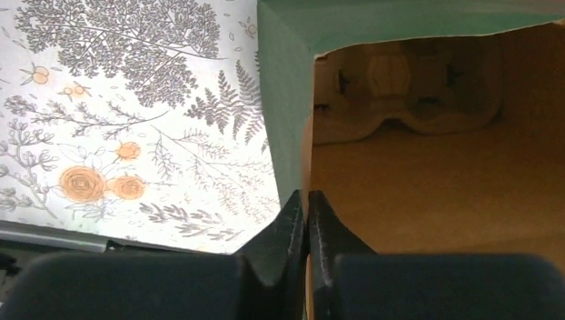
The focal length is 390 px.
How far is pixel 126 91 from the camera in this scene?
13.86 inches

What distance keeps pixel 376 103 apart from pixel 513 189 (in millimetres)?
142

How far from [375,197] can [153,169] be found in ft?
0.752

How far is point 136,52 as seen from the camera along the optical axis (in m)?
0.338

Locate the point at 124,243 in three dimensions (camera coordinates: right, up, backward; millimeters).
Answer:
(-163, -86, -425)

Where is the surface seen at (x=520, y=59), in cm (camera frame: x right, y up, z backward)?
(20.0, 8.4, -30.6)

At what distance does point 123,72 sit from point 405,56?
250 mm

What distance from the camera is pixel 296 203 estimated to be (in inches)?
4.87

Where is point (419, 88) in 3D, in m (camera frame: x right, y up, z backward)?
(0.128, 0.067, -0.353)

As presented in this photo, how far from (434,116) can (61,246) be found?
0.383 m

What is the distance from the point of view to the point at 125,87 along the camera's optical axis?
1.151 feet

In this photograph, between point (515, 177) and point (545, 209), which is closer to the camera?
point (545, 209)

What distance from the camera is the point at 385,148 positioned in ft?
1.063

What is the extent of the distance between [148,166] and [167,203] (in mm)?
44

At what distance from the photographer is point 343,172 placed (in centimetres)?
29.3

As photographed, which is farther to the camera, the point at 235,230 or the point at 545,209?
the point at 235,230

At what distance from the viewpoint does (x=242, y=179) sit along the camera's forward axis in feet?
1.327

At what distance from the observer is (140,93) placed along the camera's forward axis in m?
0.354

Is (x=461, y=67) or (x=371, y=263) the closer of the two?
(x=371, y=263)

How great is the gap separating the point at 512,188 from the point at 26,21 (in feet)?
1.260

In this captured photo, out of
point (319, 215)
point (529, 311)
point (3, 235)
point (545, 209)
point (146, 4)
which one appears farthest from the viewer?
point (3, 235)

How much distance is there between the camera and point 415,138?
339 mm

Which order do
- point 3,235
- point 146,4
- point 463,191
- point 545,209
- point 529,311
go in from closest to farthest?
point 529,311
point 545,209
point 463,191
point 146,4
point 3,235
